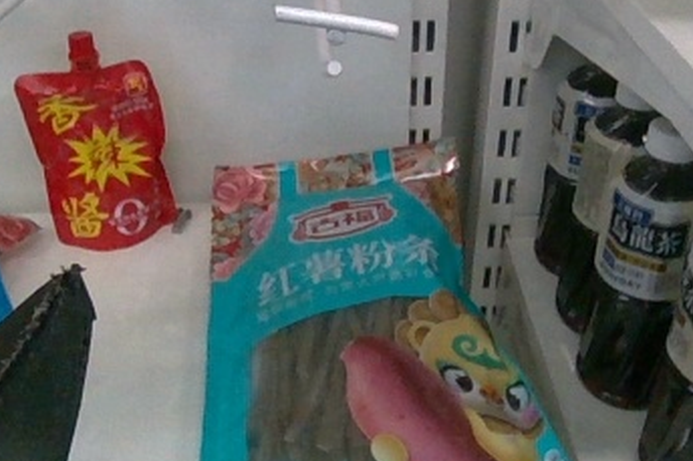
(1) Up-down offset from the TCP line to the snack bag at pixel (x=377, y=441), per the wrist camera?
A) up: 28 cm
B) down: 28 cm
Solution: B
(2) I'd like the distance from the camera to the snack bag at pixel (x=377, y=441).
A) 42 cm
B) 23 cm
Solution: A
